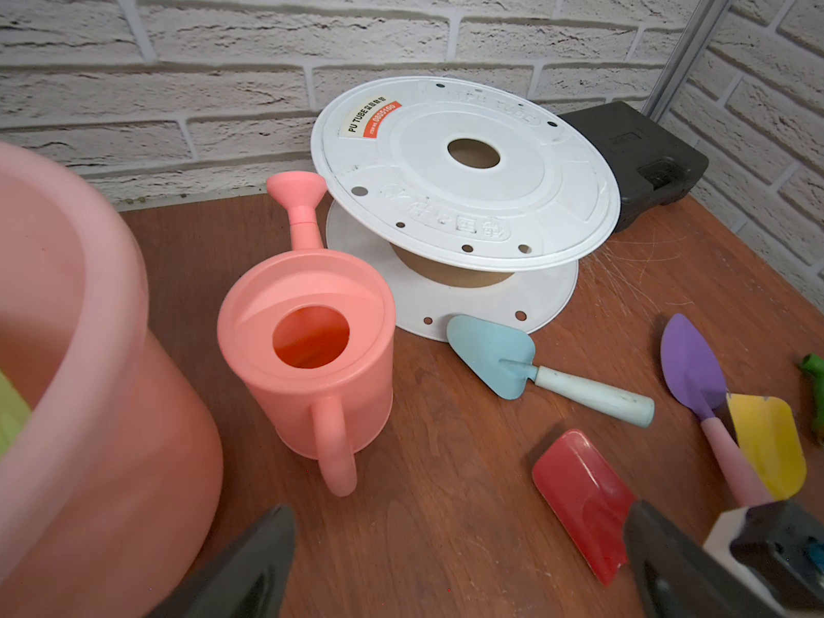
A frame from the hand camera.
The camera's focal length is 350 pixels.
teleop check: sideways distance from claw to the pink watering can? Give it in cm. Answer: left: 8.8 cm
Q: how far are the fingertips from the yellow spade located at 762,415? Give it in cm. Answer: 37.8 cm
How far must you still advance to be level with the pink watering can? Give it in cm. Answer: 11.9 cm
